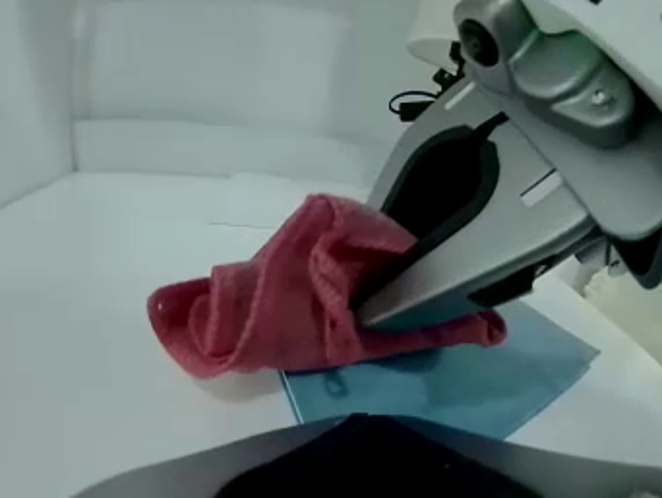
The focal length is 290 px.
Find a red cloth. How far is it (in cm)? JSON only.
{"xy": [273, 311], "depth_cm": 11.3}
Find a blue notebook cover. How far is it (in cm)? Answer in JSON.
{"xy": [477, 390], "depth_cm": 13.8}
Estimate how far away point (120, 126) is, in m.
0.331
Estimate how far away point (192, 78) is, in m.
0.348
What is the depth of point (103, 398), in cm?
9.1
